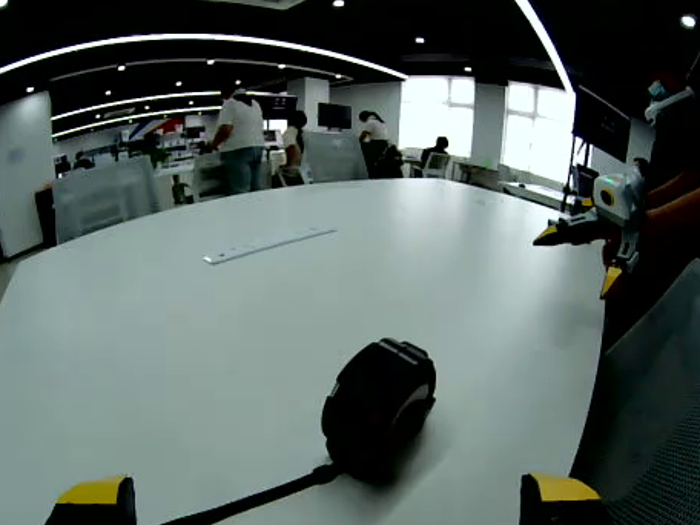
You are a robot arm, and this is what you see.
Operator: Is pixel (269, 356) located more distant from the camera compared to pixel (479, 118)? True or false?
Robot: false
Operator: How far off is pixel (412, 89) from whoever took this picture, in metres? Leave out the unit.
Robot: 6.47
Operator: depth of pixel (407, 298)
In metres, please. Leave out the unit.
Robot: 0.44
Operator: Tell me whether pixel (502, 134) is closer to the camera than pixel (444, 197). True or false?
Robot: false
Operator: Depth of pixel (257, 195) from the viewer, in metres? Leave out the unit.
Robot: 1.12
